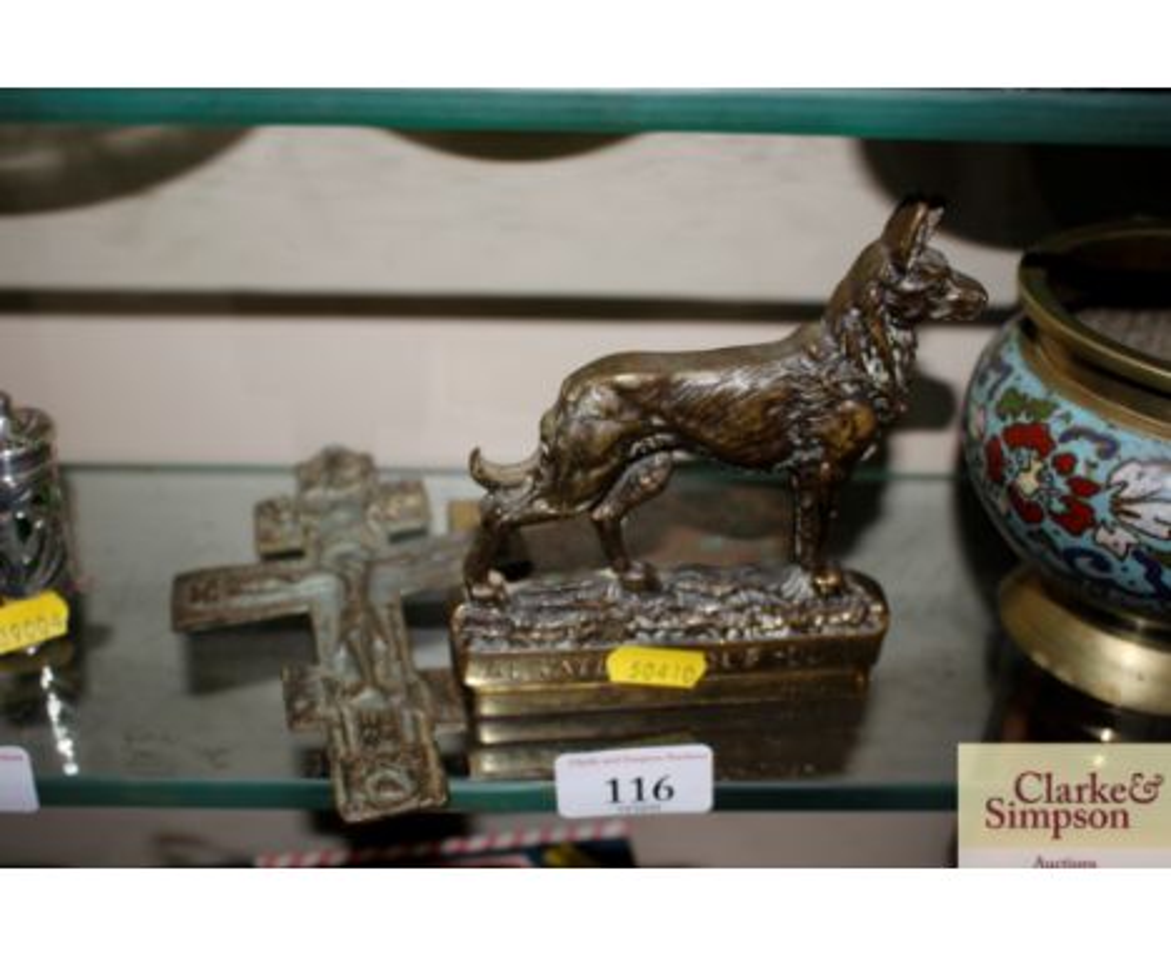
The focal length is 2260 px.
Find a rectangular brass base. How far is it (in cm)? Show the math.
Location: (684, 616)
Opposite edges: (454, 651), (884, 626)
Span in pixels = √((884 − 454)² + (651 − 626)²) = 431 px
Actual span ≈ 13.5 cm
Depth = focal length × actual span ÷ span in pixels = 2260 × 13.5 ÷ 431 = 70.8 cm
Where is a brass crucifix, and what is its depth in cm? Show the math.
Location: (351, 624)
Opposite edges: (304, 464), (401, 812)
Span in pixels = √((401 − 304)² + (812 − 464)²) = 361 px
Actual span ≈ 12.1 cm
Depth = focal length × actual span ÷ span in pixels = 2260 × 12.1 ÷ 361 = 75.8 cm
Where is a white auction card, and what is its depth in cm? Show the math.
Location: (636, 782)
Opposite edges: (559, 787), (714, 777)
Span in pixels = √((714 − 559)² + (787 − 777)²) = 155 px
Actual span ≈ 4.7 cm
Depth = focal length × actual span ÷ span in pixels = 2260 × 4.7 ÷ 155 = 68.5 cm
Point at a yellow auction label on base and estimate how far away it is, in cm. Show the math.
Location: (656, 666)
Opposite edges: (606, 664), (706, 669)
Span in pixels = √((706 − 606)² + (669 − 664)²) = 100 px
Actual span ≈ 3.1 cm
Depth = focal length × actual span ÷ span in pixels = 2260 × 3.1 ÷ 100 = 70.1 cm
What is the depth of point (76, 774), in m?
0.70
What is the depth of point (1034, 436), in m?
0.67
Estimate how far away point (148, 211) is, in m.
0.81
